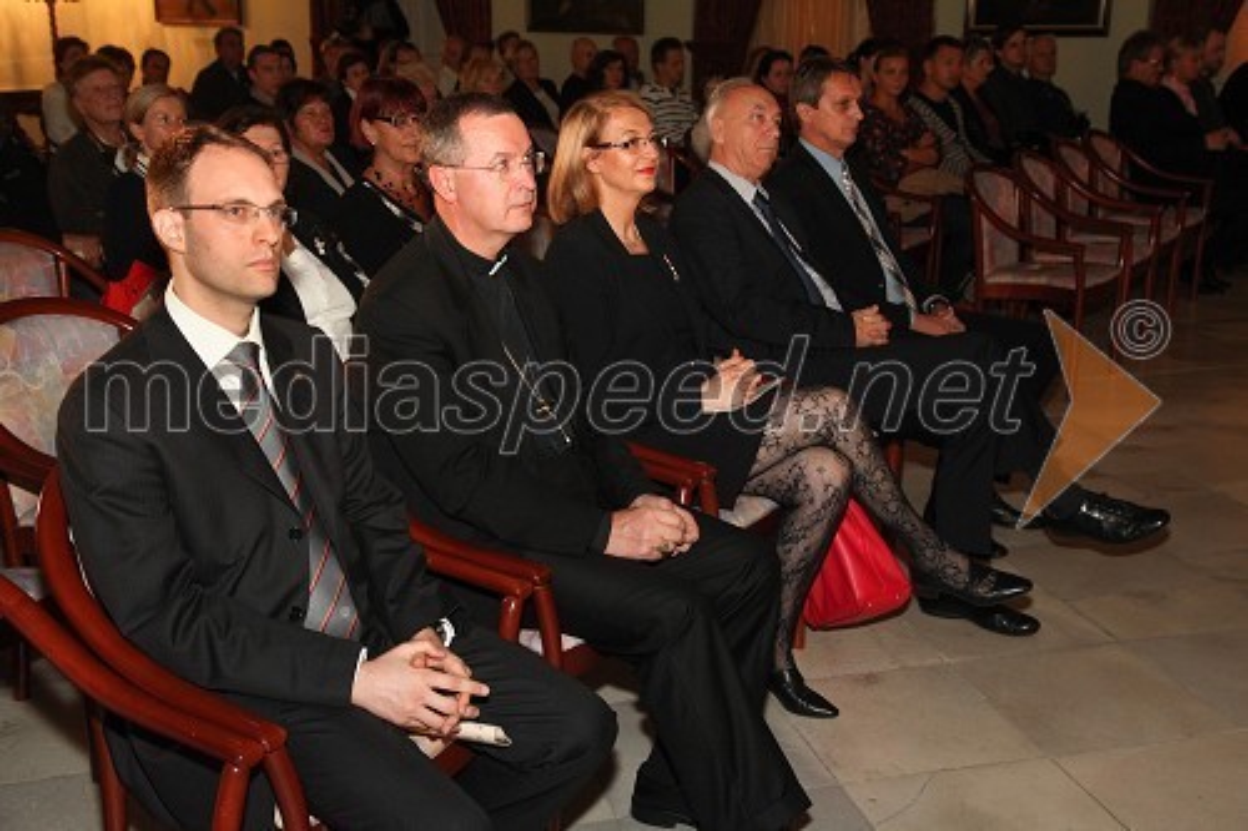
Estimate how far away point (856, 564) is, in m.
3.039
